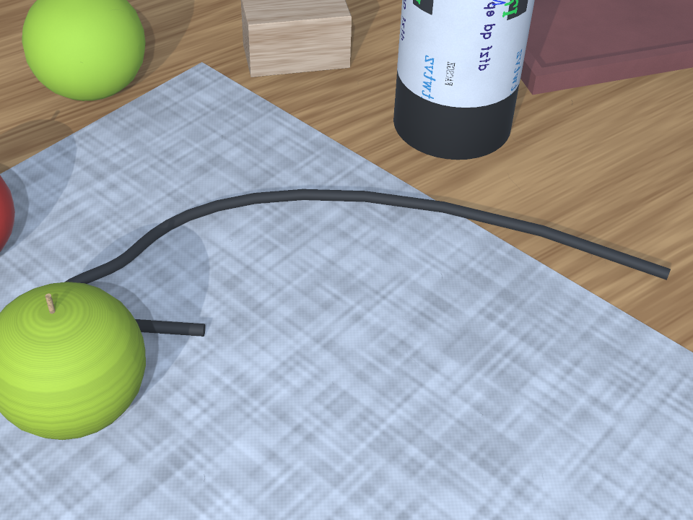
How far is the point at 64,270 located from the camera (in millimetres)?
550

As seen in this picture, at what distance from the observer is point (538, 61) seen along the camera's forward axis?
699mm

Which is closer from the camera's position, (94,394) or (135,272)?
(94,394)

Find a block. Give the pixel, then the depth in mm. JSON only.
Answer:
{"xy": [295, 35], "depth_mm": 664}

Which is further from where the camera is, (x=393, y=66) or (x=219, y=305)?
(x=393, y=66)

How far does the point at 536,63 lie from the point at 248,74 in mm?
193

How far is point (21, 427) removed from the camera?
44.8cm

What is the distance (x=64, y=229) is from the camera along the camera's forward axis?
0.573 m

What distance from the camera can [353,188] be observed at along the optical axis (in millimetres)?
604

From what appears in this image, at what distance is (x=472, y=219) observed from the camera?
0.586m

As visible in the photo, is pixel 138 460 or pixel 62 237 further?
pixel 62 237

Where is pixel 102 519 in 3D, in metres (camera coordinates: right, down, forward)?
(-0.107, 0.114, 0.445)

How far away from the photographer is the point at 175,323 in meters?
0.517

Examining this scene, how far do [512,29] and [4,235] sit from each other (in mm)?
299

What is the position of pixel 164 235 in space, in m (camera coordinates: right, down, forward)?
(-0.103, -0.014, 0.571)

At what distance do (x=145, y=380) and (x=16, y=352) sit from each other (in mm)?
82

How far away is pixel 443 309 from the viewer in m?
0.538

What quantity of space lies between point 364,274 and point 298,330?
5.4 centimetres
